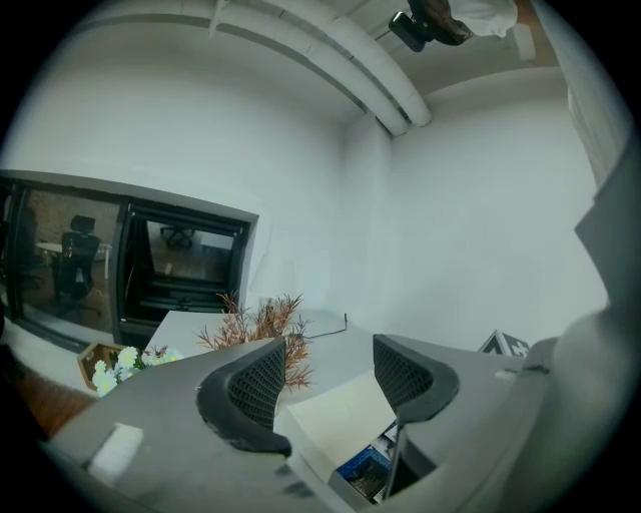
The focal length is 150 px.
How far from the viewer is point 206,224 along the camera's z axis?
0.898m

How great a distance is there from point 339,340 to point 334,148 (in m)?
1.458

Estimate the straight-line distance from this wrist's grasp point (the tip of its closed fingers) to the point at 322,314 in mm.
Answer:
1000

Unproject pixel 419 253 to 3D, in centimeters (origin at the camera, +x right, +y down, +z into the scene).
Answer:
(60.3, -1.9, 84.3)

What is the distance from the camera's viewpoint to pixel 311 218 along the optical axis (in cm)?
109.1

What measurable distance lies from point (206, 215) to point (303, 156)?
826 millimetres

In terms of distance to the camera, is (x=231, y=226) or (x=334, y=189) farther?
(x=334, y=189)

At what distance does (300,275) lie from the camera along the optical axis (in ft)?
3.487

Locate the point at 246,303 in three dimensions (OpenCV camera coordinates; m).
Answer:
(-0.453, 0.280, 0.840)

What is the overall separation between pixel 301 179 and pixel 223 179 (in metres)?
0.528

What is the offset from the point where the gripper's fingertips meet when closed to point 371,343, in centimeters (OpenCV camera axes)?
(23.5, 37.3, 55.8)

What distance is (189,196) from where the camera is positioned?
2.072 feet

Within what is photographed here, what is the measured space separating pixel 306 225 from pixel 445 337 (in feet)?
3.672

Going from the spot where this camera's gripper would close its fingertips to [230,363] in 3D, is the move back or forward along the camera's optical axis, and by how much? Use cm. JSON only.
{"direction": "back", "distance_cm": 4.9}

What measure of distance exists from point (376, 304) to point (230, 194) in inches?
44.74

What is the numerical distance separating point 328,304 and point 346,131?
1628 mm

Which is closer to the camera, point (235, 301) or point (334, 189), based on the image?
point (235, 301)

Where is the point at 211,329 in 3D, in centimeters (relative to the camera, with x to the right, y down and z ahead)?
(-48.2, 31.8, 54.1)

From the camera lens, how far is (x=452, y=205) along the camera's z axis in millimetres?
701

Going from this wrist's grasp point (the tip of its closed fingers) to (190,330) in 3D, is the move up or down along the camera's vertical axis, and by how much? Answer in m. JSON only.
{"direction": "down", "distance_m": 0.251}

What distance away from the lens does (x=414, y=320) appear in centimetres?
80.1

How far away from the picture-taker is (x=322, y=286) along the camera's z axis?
115.6 cm

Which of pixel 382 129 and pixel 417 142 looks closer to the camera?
pixel 417 142

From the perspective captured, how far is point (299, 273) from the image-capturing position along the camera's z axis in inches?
41.61

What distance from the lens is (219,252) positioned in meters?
0.995
